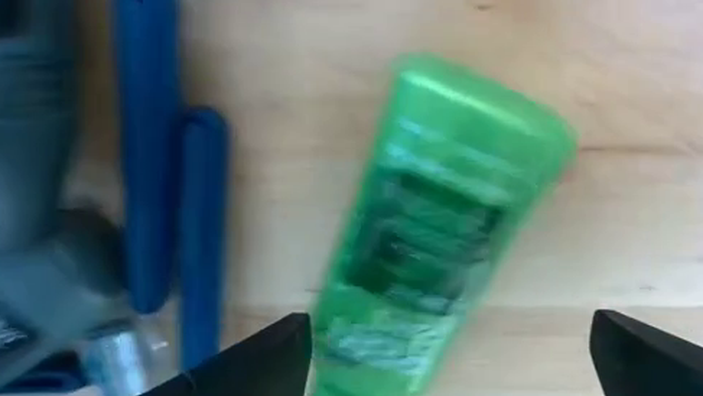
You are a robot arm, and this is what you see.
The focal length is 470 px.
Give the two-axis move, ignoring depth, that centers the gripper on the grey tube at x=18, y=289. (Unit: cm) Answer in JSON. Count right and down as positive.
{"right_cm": -11, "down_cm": -1}
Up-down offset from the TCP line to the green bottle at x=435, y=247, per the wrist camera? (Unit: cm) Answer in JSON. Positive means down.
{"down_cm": -2}
